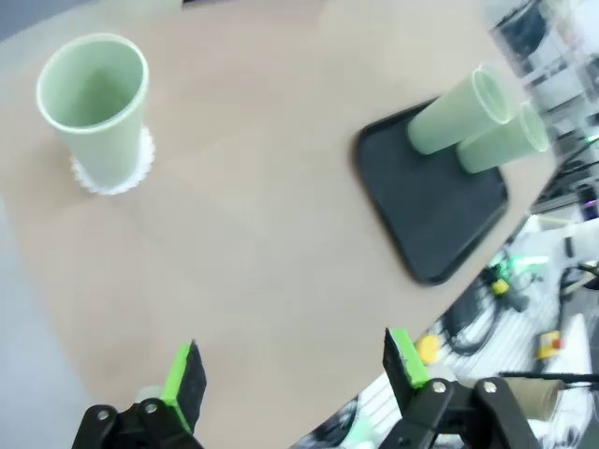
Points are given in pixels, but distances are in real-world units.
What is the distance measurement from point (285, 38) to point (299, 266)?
0.34m

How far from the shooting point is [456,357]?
677 mm

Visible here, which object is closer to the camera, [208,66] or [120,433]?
[120,433]

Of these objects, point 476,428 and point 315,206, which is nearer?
point 476,428

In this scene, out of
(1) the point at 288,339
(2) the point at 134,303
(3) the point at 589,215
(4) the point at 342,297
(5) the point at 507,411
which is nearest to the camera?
(5) the point at 507,411

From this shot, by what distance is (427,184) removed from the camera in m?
0.52

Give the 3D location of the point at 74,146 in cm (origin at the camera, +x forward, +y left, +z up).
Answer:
(21.3, 17.0, 6.3)

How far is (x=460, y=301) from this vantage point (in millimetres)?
688

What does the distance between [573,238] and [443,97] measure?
0.63 m

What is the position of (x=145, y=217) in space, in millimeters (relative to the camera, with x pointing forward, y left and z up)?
(345, 167, 13)

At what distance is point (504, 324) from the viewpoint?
0.77 metres

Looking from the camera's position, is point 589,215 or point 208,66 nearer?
point 208,66

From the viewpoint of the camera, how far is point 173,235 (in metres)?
0.35

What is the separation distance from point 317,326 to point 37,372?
0.34 meters

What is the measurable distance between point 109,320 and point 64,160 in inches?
7.36

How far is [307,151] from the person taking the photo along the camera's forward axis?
44.1 centimetres

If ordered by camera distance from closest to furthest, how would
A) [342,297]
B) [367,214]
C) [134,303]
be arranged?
[134,303], [342,297], [367,214]

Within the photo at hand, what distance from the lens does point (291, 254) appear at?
0.41m

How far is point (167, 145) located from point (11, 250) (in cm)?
22.0

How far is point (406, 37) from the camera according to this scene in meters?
0.58

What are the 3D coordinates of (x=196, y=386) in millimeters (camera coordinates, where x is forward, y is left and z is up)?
(118, 39, -61)

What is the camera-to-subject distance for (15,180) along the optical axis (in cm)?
28.7

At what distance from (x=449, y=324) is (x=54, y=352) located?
2.332 feet
